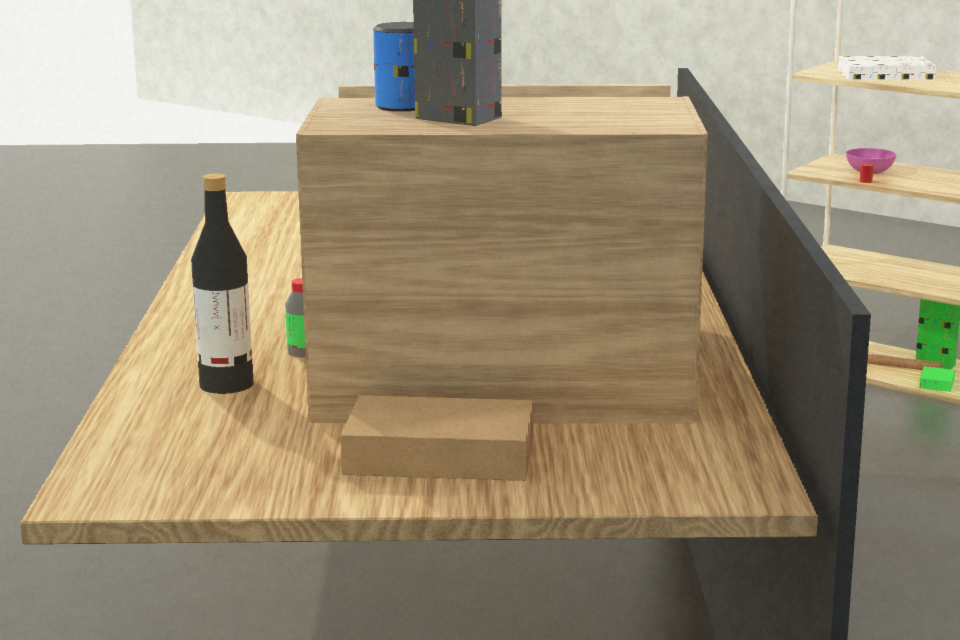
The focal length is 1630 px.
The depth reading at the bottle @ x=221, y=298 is 2.22 meters.
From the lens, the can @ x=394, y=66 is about 2.16 meters away.
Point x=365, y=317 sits 2.12 meters from the camera.
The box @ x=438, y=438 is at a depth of 1.97 meters.
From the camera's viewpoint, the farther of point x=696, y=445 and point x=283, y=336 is point x=283, y=336.
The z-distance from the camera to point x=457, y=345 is 2.13 meters.
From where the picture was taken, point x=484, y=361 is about 2.13 meters away.
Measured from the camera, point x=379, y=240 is 2.08 meters away.
